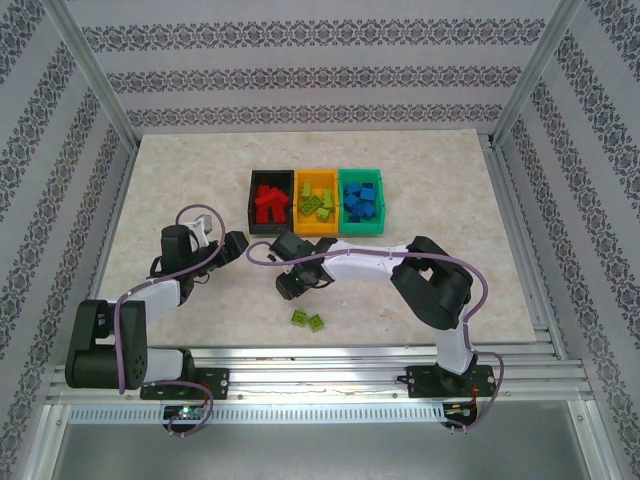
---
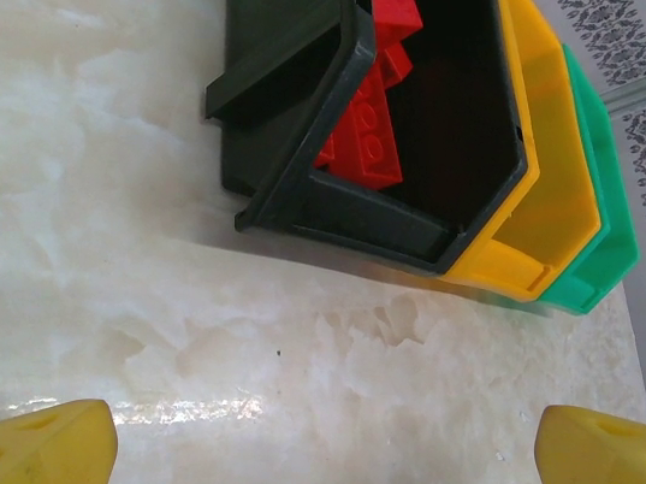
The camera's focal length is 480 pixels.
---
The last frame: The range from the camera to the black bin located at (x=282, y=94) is 16 centimetres.
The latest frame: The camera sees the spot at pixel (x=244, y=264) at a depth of 18 centimetres.
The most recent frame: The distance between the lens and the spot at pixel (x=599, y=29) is 66 centimetres.
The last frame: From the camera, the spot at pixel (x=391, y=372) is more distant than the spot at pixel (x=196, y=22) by 4 centimetres.
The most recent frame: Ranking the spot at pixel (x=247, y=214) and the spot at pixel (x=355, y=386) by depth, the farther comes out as the spot at pixel (x=355, y=386).
